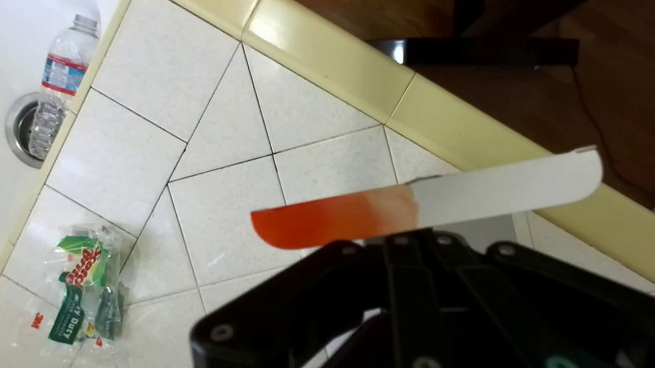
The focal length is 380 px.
1. Assess if the plastic bottle at pixel (62, 76) is at a larger distance from the camera than the tiled counter at pixel (230, 220). Yes or no?
Yes
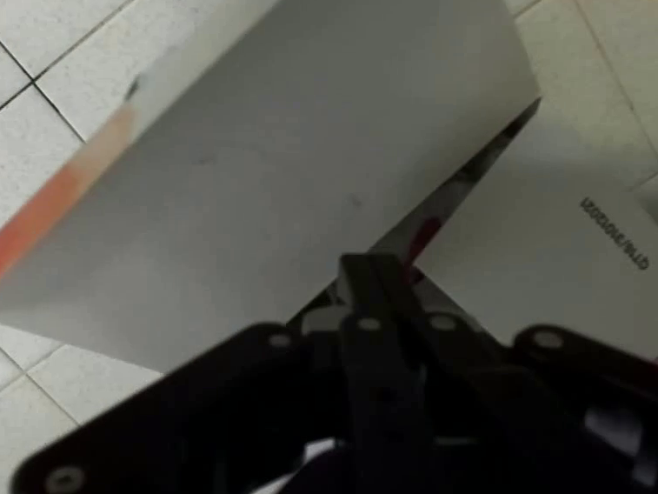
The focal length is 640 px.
2. Assess if the point at (535, 345) is at a larger distance from the camera than the point at (172, 24). Yes or no?
No
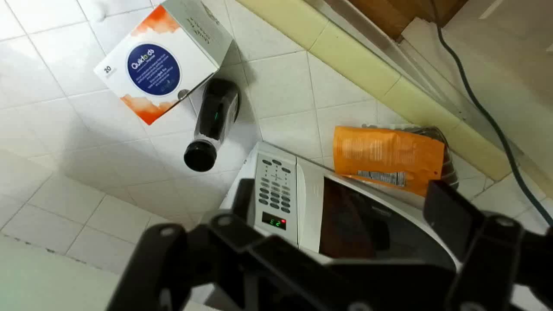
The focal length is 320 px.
3. Assess if the point at (63, 131) is at a larger distance from the camera than the control panel at pixel (274, 189). Yes or no?
Yes
